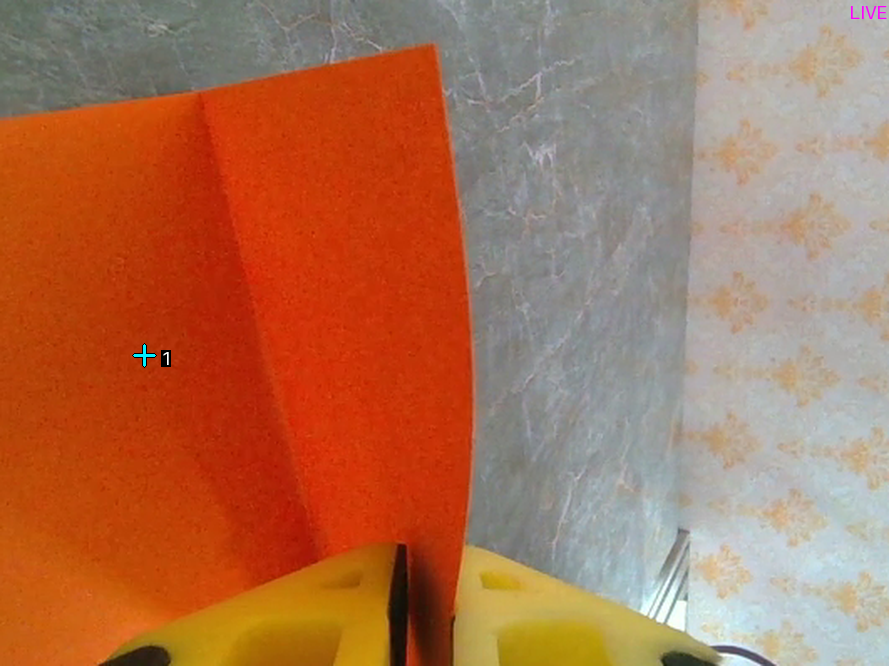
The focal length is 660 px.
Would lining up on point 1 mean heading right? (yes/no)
no

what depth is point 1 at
4.7 inches

